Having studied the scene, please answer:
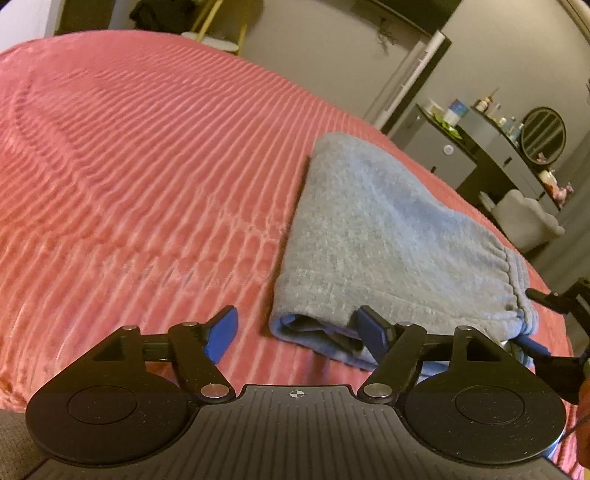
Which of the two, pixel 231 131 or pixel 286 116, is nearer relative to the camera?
pixel 231 131

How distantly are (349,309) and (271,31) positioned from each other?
2012mm

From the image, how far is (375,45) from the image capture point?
1.375 metres

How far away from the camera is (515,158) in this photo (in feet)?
3.566

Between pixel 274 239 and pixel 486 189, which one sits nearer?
pixel 274 239

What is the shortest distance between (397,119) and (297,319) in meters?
1.516

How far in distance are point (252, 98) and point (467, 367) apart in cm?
40.7

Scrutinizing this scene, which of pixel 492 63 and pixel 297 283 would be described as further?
pixel 492 63

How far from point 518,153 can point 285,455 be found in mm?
1674

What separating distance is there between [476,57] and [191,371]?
1950mm

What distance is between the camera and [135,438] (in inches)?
1.58

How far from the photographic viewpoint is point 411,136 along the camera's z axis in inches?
49.53

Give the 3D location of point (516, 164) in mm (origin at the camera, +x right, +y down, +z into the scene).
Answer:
(1198, -450, 1099)

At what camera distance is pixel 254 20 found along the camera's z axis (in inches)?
56.11

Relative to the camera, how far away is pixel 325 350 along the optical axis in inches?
6.37

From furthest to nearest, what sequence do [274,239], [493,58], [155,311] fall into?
[493,58], [274,239], [155,311]

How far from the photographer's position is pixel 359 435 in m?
0.047

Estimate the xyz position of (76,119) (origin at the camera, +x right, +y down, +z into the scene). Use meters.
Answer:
(-0.213, -0.124, 0.181)

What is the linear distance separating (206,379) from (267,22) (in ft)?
6.840

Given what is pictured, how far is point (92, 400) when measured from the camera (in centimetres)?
4.7

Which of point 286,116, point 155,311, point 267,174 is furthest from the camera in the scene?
point 286,116

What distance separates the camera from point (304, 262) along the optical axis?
6.47 inches

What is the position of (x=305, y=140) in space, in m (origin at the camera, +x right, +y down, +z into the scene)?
(0.011, -0.139, 0.343)
